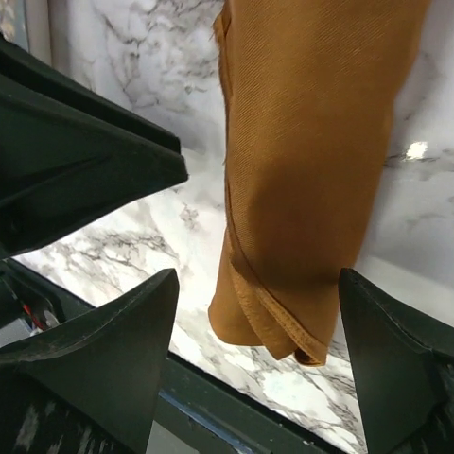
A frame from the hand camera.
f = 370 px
- I need the approach-axis distance from the fingertips to the cloth at x=314, y=71. Answer in inches. Roughly is fine.
- 1 inch
- Would you say the cloth at x=314, y=71 is left or right of the gripper?
A. left B. right
- B
